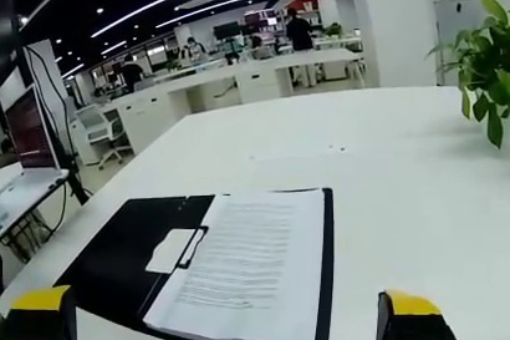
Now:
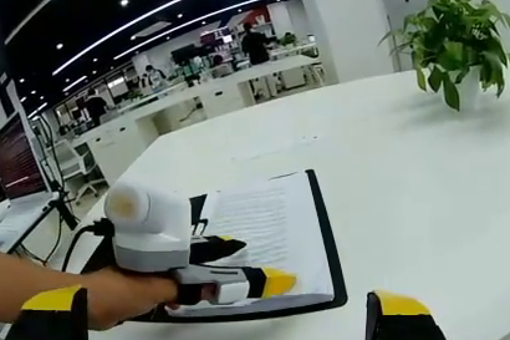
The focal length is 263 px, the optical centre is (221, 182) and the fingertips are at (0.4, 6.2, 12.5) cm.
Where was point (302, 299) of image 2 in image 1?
out of view
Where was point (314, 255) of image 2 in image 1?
[304, 300]
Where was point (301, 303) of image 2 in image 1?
out of view
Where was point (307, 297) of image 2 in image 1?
out of view
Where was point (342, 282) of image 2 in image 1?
[326, 337]
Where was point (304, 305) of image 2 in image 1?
out of view
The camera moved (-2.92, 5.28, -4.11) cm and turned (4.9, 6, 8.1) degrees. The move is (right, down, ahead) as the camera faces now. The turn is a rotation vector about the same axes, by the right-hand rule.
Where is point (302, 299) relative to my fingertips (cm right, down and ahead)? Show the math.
In image 1: out of view, so can't triangulate
Estimated depth ≈ 26.5 cm
Right of the camera ≈ 9.1 cm
Down from the camera ≈ 13.2 cm
Offset = (right, down, depth) - fingertips = (9.1, 13.2, 26.5) - (0.4, 6.2, 12.5) = (8.7, 7.0, 14.0) cm
Would closing now pinch that exact spot? no
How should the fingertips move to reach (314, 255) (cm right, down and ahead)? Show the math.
In image 1: (304, 300)
Lens distortion: too large to triangulate
Estimated depth ≈ 31.2 cm
Right of the camera ≈ 11.8 cm
Down from the camera ≈ 9.4 cm
Offset = (right, down, depth) - fingertips = (11.8, 9.4, 31.2) - (0.4, 6.2, 12.5) = (11.4, 3.2, 18.7) cm
Would closing now pinch that exact spot? no
